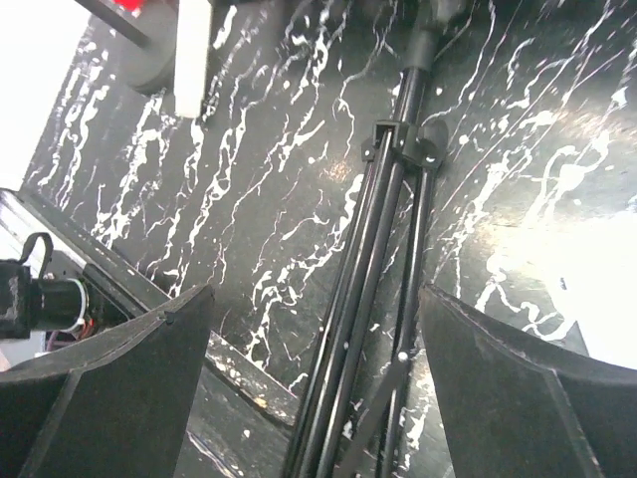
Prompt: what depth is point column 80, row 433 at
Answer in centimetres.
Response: 6.7

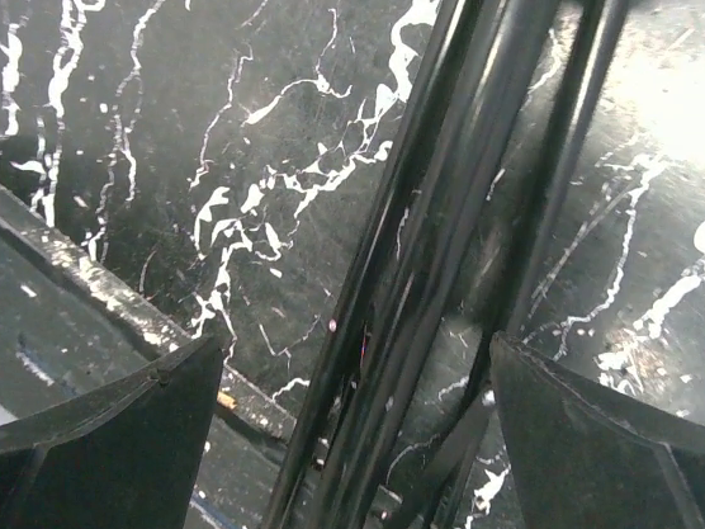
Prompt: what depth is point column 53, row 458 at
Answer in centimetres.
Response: 6.7

